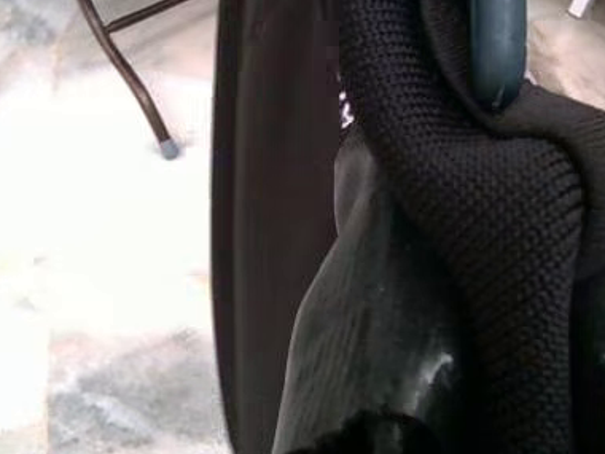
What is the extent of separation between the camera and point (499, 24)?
0.06 m

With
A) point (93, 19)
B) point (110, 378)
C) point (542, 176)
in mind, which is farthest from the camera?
point (93, 19)

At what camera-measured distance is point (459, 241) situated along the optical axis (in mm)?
57

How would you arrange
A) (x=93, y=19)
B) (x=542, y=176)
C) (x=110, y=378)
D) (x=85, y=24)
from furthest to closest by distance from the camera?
1. (x=85, y=24)
2. (x=93, y=19)
3. (x=110, y=378)
4. (x=542, y=176)

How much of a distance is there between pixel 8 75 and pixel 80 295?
0.46 metres

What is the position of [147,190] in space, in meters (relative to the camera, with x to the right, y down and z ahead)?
(-0.232, -0.057, 0.996)

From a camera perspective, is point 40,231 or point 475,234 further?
point 40,231

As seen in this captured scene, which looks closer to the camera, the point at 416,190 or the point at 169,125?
the point at 416,190

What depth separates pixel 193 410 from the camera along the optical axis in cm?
81.0

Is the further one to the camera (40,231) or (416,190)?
(40,231)

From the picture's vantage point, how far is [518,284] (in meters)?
0.06

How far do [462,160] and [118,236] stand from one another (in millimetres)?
929

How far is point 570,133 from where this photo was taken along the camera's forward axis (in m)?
0.06

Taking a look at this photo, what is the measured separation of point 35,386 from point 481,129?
0.85 m

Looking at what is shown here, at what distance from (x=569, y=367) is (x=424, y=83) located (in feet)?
0.10

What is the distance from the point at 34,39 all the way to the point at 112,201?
16.20 inches

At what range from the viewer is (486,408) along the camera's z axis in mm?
58

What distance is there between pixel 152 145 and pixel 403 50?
102.3cm

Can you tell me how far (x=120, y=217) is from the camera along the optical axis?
96.4 centimetres

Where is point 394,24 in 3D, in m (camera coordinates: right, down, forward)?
(0.009, -0.020, 0.063)

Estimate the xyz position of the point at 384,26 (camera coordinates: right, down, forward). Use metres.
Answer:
(0.008, -0.020, 0.062)

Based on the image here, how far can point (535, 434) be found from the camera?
0.185ft

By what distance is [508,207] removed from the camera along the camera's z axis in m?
0.06
